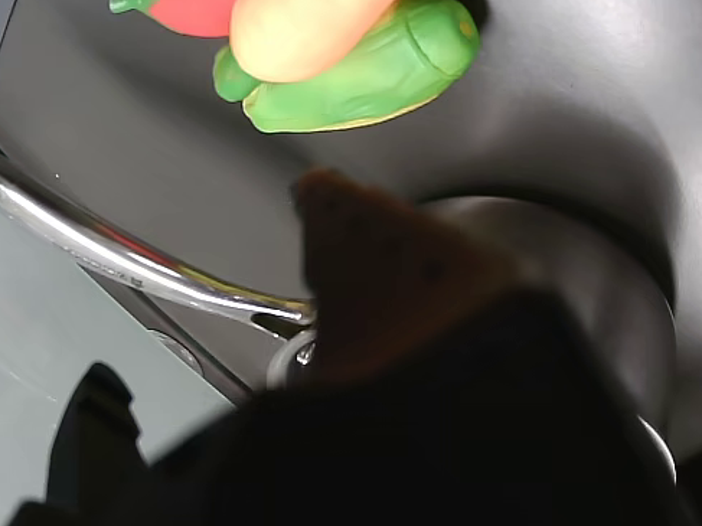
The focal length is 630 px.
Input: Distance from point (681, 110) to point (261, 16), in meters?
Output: Roughly 0.170 meters
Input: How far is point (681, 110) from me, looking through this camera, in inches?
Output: Roughly 8.7 inches
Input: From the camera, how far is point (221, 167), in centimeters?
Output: Roughly 36.8 centimeters
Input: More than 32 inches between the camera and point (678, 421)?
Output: Nope
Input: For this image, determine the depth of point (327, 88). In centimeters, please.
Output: Roughly 23.9 centimeters
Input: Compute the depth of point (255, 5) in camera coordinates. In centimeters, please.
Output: Roughly 19.4 centimeters
